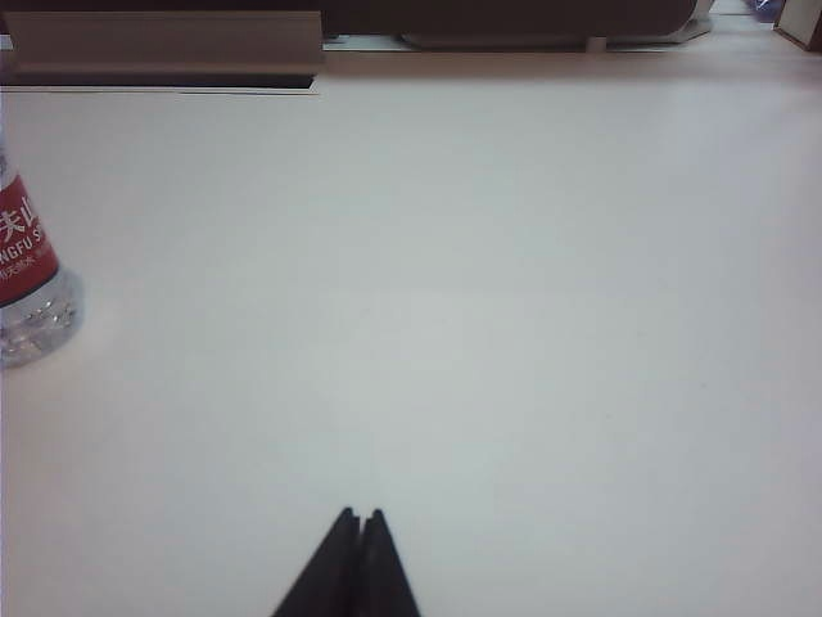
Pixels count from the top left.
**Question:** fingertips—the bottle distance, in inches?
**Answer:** 9 inches

